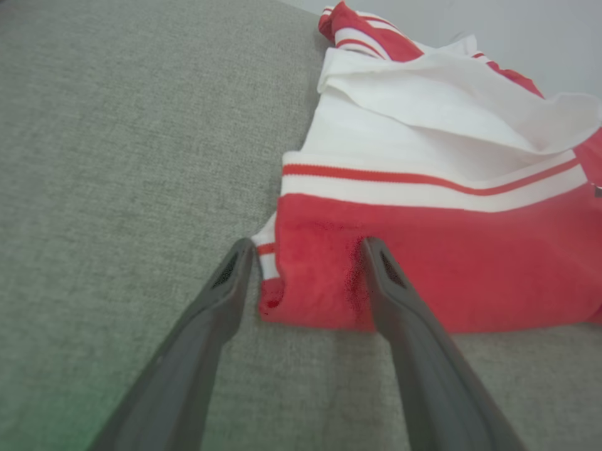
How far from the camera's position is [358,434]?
0.086 metres

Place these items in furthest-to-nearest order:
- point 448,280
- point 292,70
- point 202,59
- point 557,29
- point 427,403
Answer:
point 557,29 → point 292,70 → point 202,59 → point 448,280 → point 427,403

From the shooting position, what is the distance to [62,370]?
0.244ft

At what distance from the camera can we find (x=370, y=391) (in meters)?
0.094

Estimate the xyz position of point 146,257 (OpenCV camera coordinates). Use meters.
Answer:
(-0.049, 0.010, 0.095)

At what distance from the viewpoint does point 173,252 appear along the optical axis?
0.098m

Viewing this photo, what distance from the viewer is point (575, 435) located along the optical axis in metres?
0.107

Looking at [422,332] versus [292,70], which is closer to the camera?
[422,332]

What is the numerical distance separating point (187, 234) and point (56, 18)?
144 mm

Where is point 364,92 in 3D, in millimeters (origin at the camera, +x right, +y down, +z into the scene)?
(31, -65, 150)

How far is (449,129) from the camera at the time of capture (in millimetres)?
141

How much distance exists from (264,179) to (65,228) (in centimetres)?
7.0

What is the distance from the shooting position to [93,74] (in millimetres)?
131

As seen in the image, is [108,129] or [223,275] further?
[108,129]

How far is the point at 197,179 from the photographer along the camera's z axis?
0.381 ft

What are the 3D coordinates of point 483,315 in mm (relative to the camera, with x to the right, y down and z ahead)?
(68, 34, 111)

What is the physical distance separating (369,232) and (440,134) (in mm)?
71

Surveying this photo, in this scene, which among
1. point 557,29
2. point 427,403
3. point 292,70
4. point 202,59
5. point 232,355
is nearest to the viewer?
point 427,403

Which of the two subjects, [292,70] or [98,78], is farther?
[292,70]

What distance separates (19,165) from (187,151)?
0.055m

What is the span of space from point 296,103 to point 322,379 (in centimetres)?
13.3

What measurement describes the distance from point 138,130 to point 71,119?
0.95 inches

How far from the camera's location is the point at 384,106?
14.9 centimetres
